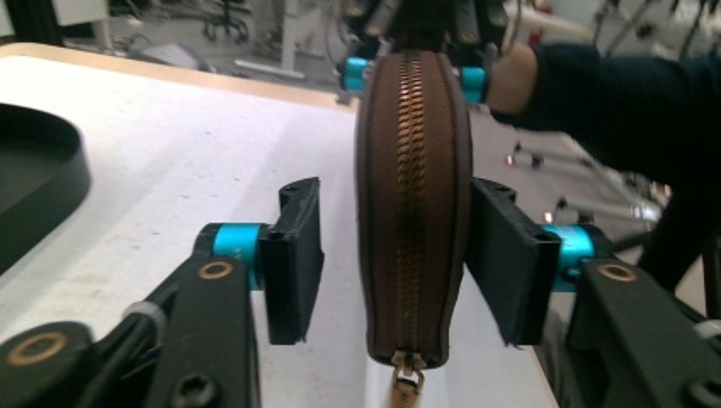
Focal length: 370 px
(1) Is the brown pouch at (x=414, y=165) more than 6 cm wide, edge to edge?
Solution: no
